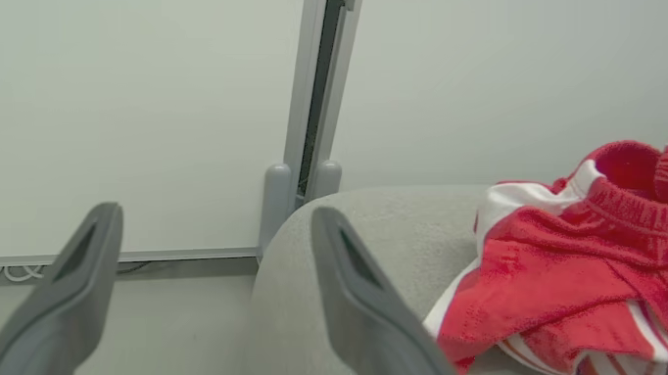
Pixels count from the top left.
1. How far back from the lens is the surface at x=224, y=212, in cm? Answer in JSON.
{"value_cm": 75.0}
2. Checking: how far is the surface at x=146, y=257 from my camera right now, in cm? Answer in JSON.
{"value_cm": 74.8}
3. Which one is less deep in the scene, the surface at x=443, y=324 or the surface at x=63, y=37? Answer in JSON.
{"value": "surface at x=443, y=324"}
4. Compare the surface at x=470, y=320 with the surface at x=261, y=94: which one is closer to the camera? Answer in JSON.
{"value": "surface at x=470, y=320"}
